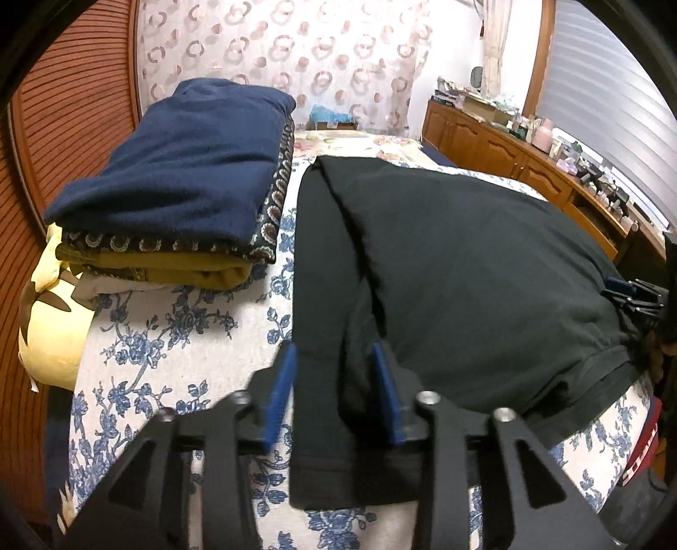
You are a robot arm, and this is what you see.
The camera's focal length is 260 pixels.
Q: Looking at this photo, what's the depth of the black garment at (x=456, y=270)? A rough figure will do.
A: 186 mm
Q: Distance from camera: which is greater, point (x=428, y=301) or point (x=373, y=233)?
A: point (x=373, y=233)
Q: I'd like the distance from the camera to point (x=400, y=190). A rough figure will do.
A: 245 mm
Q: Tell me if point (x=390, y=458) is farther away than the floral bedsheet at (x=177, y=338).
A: no
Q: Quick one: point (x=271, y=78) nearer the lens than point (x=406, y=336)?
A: no
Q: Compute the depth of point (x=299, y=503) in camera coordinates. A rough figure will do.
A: 88 mm
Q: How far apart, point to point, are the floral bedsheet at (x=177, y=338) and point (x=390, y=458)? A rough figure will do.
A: 141 mm
